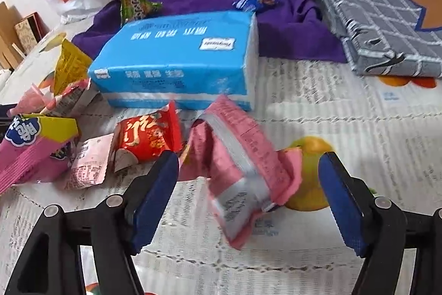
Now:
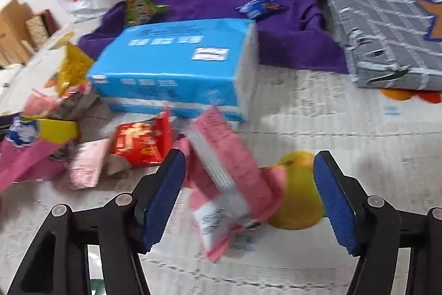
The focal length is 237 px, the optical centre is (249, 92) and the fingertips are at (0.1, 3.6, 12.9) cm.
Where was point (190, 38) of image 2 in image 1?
[195, 30]
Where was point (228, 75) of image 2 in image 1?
[238, 63]
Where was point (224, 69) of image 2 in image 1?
[233, 58]
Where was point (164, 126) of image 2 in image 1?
[171, 118]
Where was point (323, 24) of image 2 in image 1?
[320, 16]
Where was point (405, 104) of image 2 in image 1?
[403, 89]
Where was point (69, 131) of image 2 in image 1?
[70, 129]
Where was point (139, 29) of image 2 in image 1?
[140, 23]
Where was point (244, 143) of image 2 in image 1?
[260, 127]
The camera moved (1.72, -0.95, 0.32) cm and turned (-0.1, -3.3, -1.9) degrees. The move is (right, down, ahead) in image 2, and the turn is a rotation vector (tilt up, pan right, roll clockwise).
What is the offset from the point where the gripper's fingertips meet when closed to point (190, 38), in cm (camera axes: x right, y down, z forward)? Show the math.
Match in image 1: (195, 30)
Lens distortion: small
Without the rotation = (195, 30) rotated by (0.1, 3.3, 1.9) degrees = (211, 29)
Shift in x = 211 − 190 = 21 px
Pixels from centre = 211 − 249 = -38 px
Depth = (focal length × move right − pixels from centre × move ahead) ÷ shift = (237 × 1.72 − (-38) × 0.32) ÷ 21 = (407.64 − (-12.16)) ÷ 21 = 419.8 ÷ 21 = 20.0 cm
Right of the camera ≈ -5.1 cm
Down from the camera ≈ -4.8 cm
Offset = (right, down, depth) − fingertips = (-5.1, -4.8, 20.0) − (0.1, 3.6, 12.9) = (-5.2, -8.4, 7.1) cm
Is that point where the fingertips would close? no
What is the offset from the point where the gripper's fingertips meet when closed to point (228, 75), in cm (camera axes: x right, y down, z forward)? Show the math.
Match in image 1: (238, 63)
Lens distortion: small
Without the rotation = (238, 63) rotated by (0.1, 3.3, 1.9) degrees = (253, 62)
Shift in x = 253 − 228 = 25 px
Pixels from centre = 253 − 249 = 4 px
Depth = (focal length × move right − pixels from centre × move ahead) ÷ shift = (237 × 1.72 − 4 × 0.32) ÷ 25 = (407.64 − 1.28) ÷ 25 = 406.36 ÷ 25 = 16.3 cm
Right of the camera = (x − centre x) × depth ÷ focal length = (228 − 249) × 16.3 ÷ 237 = -1.4 cm
Down from the camera = (y − centre y) × depth ÷ focal length = (75 − 92) × 16.3 ÷ 237 = -1.2 cm
Offset = (right, down, depth) − fingertips = (-1.4, -1.2, 16.3) − (0.1, 3.6, 12.9) = (-1.5, -4.8, 3.4) cm
Is that point where the fingertips would close? no
